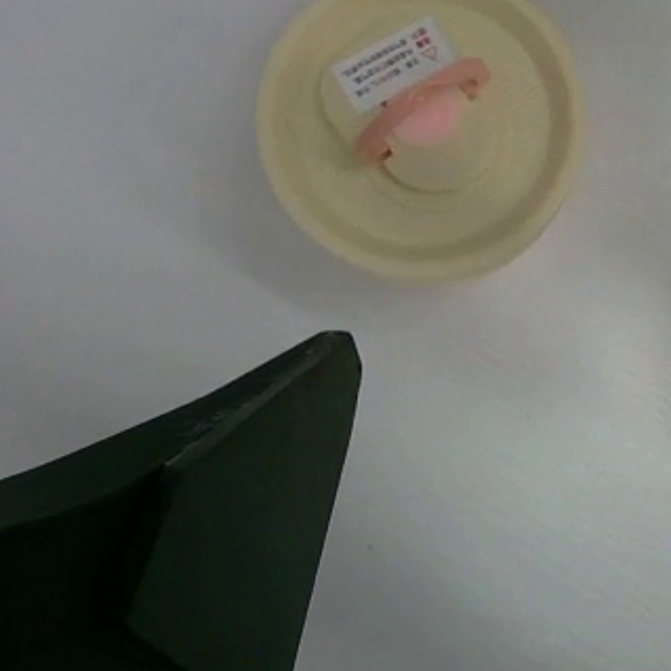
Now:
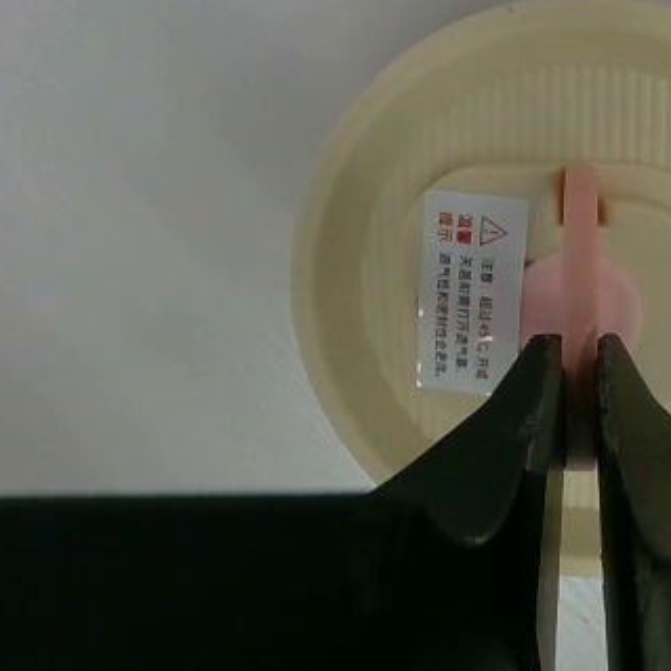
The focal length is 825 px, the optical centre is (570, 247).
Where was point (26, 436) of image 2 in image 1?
[107, 407]
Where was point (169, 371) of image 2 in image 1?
[200, 323]
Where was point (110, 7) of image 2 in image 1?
[119, 97]
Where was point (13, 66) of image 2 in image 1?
[62, 150]
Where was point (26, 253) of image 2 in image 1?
[87, 271]
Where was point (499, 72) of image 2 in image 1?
[359, 26]
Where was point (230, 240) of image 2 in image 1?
[224, 219]
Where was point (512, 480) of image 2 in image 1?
on the gripper
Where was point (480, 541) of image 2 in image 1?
on the gripper
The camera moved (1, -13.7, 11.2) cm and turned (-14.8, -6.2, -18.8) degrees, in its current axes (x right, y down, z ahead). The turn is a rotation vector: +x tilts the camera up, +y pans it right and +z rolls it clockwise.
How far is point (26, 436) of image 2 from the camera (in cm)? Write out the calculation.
Same point in image 1: (107, 407)
Lens distortion: too large to triangulate
Estimated depth ≈ 23.9 cm
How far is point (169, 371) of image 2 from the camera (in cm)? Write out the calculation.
Same point in image 1: (200, 323)
Lens distortion: small
With the camera's turn undone = (200, 323) rotated by (14.8, 6.2, 18.8) degrees = (323, 5)
Shift in y = 5 - 371 = -366 px
Pixels from centre = 5 - 247 = -242 px
Depth = (focal length × move down - pixels from centre × move ahead) / shift = (825 × (-13.7) - (-242) × 11.2) / (-366) = (-11302.5 - (-2710.4)) / (-366) = -8592.1 / (-366) = 23.5 cm
